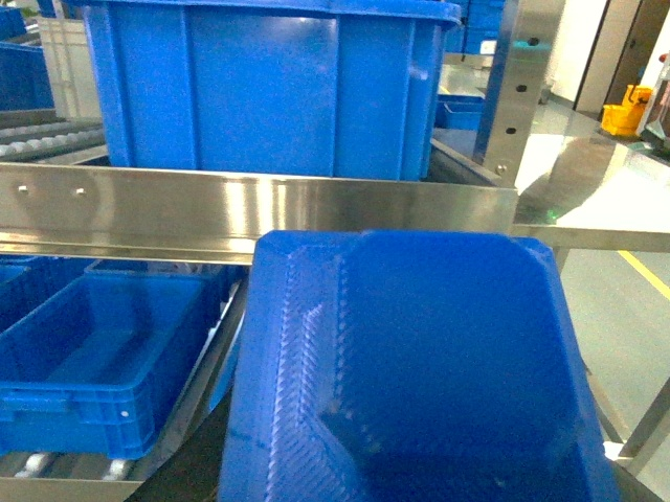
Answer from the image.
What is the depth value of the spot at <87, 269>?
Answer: Roughly 1085 mm from the viewpoint.
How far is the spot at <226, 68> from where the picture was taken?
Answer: Its depth is about 379 mm.
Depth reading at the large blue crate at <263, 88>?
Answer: That's 385 mm.
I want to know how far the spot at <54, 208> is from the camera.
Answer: That's 424 mm.
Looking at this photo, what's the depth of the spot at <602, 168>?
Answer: 961 mm or so.
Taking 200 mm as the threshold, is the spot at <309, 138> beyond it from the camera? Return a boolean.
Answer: True
